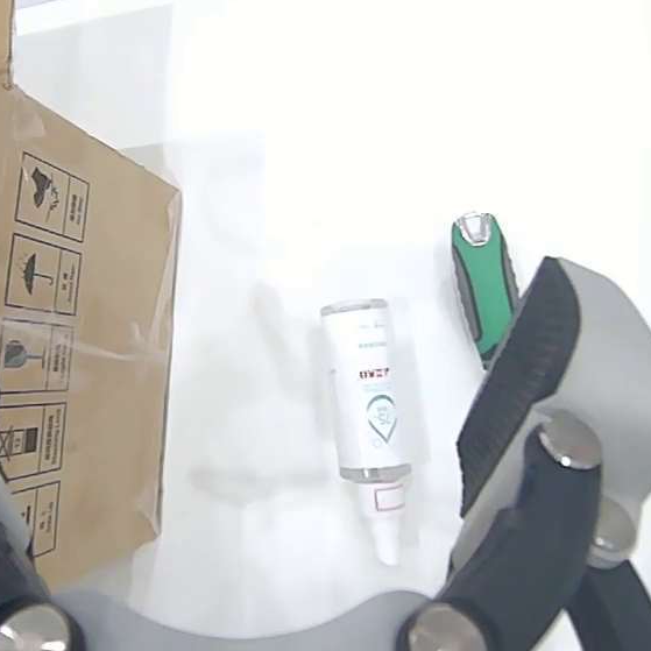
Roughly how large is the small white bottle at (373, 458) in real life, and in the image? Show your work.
Real size: about 14.0 cm
Endpoints: (352, 300), (387, 563)
Size in the image = sqrt((387 - 352)^2 + (563 - 300)^2) = 265 px
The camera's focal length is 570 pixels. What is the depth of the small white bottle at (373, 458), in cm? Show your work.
Distance = focal length * real size / size in the image = 570 * 14.0 / 265 = 30.1 cm
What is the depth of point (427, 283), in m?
0.330
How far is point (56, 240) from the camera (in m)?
0.274
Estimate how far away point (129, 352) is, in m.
0.331
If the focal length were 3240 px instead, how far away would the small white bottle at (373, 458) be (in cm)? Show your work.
Distance = focal length * real size / size in the image = 3240 * 14.0 / 265 = 171.2 cm
